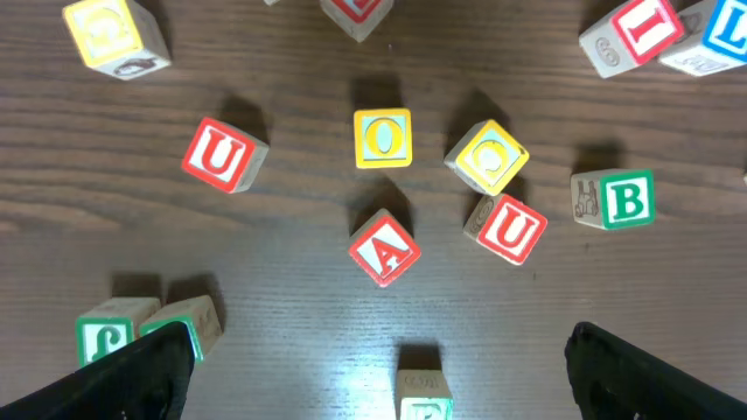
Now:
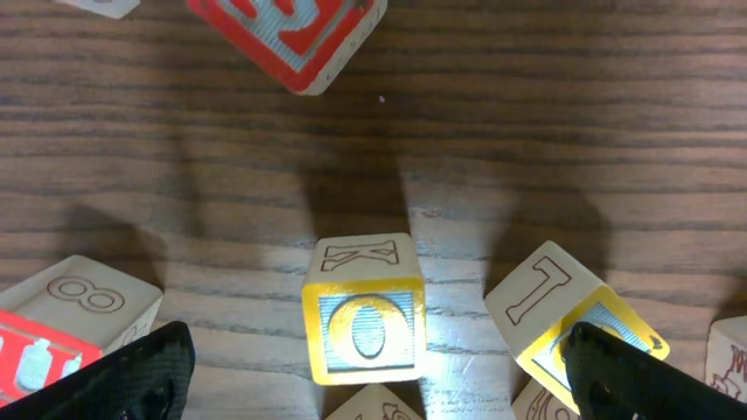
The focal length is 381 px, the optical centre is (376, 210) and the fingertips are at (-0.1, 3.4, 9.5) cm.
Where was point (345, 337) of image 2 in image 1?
[373, 141]
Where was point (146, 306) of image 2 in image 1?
[260, 151]
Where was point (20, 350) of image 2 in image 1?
[217, 142]
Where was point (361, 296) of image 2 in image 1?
[381, 119]
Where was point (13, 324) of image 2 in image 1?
[216, 127]
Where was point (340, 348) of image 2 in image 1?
[370, 147]
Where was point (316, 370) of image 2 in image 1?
[359, 159]
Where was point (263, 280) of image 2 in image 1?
[325, 142]
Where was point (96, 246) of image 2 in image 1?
[237, 119]
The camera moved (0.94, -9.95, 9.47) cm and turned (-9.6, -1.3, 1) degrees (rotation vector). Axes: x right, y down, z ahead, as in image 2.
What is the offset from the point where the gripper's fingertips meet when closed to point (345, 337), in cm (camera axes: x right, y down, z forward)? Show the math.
In image 1: (373, 141)
Lens distortion: small
Without the rotation = (373, 141) rotated by (9.6, 1.3, -1) degrees = (380, 72)
Shift in y = 72 − 337 = -265 px
Pixels from centre = 72 − 210 = -138 px
Depth = (focal length × move down − pixels from centre × move ahead) ÷ shift = (381 × (-9.95) − (-138) × 9.47) ÷ (-265) = (-3790.95 − (-1306.86)) ÷ (-265) = -2484.09 ÷ (-265) = 9.4 cm
Right of the camera = (x − centre x) × depth ÷ focal length = (345 − 376) × 9.4 ÷ 381 = -0.8 cm
Down from the camera = (y − centre y) × depth ÷ focal length = (337 − 210) × 9.4 ÷ 381 = 3.1 cm
Offset = (right, down, depth) − fingertips = (-0.8, 3.1, 9.4) − (-0.1, 3.4, 9.5) = (-0.7, -0.3, -0.1) cm
Between the fingers? yes
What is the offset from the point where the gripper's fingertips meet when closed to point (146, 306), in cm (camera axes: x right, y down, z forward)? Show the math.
In image 1: (260, 151)
Lens distortion: small
Without the rotation = (260, 151) rotated by (9.6, 1.3, -1) degrees = (263, 86)
Shift in y = 86 − 306 = -220 px
Pixels from centre = 86 − 210 = -124 px
Depth = (focal length × move down − pixels from centre × move ahead) ÷ shift = (381 × (-9.95) − (-124) × 9.47) ÷ (-220) = (-3790.95 − (-1174.28)) ÷ (-220) = -2616.67 ÷ (-220) = 11.9 cm
Right of the camera = (x − centre x) × depth ÷ focal length = (146 − 376) × 11.9 ÷ 381 = -7.2 cm
Down from the camera = (y − centre y) × depth ÷ focal length = (306 − 210) × 11.9 ÷ 381 = 3.0 cm
Offset = (right, down, depth) − fingertips = (-7.2, 3.0, 11.9) − (-0.1, 3.4, 9.5) = (-7.1, -0.4, 2.4) cm
Between the fingers? no
